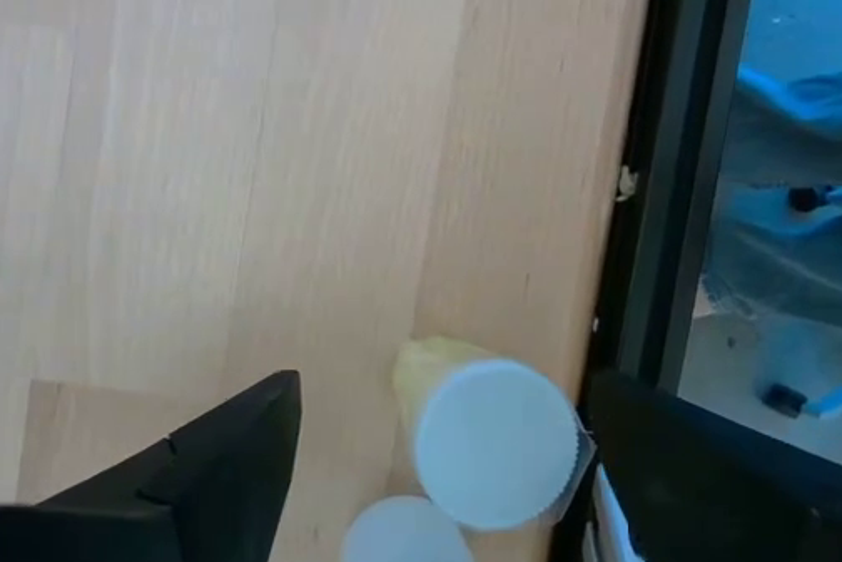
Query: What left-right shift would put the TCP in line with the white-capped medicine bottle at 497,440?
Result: From here, 0.006 m to the right.
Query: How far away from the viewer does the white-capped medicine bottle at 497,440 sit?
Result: Looks like 0.085 m.
